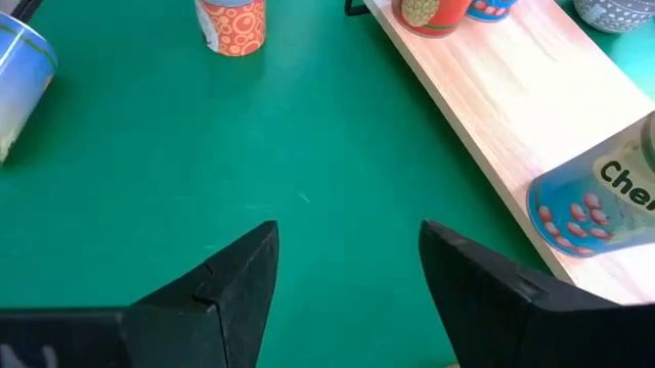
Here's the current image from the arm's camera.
Should the TCP slide left or right to align with the can at pixel <592, 195>?
[A] right
[B] left
=> A
How much farther forward along the gripper's pointing direction is the can at pixel <592, 195> than the fingertips?
[A] 4.9 cm
[B] 8.5 cm
=> B
